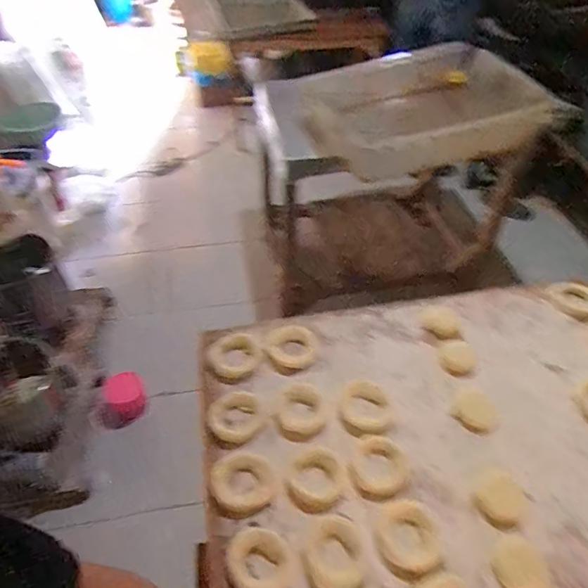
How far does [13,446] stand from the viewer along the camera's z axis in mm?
1332

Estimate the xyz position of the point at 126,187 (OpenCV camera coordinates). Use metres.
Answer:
(-0.976, -0.623, 2.748)

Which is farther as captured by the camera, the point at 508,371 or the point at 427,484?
the point at 508,371

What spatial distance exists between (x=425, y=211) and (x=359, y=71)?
0.765m

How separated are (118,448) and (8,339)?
0.506 metres

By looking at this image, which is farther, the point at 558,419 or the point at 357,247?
the point at 357,247

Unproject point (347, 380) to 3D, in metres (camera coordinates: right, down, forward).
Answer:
(0.068, 0.112, 0.604)

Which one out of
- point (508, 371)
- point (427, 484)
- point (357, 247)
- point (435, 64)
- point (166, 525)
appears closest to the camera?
point (427, 484)

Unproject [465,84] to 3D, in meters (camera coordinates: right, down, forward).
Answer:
(0.633, -0.773, 1.738)

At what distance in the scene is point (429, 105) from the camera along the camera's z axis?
1.800m

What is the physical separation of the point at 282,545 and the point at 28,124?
2141 millimetres

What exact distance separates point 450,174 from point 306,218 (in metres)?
0.683

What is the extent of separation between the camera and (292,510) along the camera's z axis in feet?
1.636

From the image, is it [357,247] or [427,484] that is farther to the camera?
[357,247]

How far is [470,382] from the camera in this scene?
59.6 cm

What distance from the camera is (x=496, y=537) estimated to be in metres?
0.481

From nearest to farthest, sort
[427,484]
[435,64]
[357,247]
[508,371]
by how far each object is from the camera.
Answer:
1. [427,484]
2. [508,371]
3. [435,64]
4. [357,247]

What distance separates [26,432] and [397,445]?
121.5cm

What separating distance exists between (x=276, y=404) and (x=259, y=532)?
0.148 meters

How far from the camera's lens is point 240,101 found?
8.439ft

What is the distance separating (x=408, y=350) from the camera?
2.083 ft

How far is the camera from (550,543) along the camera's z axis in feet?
1.551

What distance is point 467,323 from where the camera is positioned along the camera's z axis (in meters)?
0.687
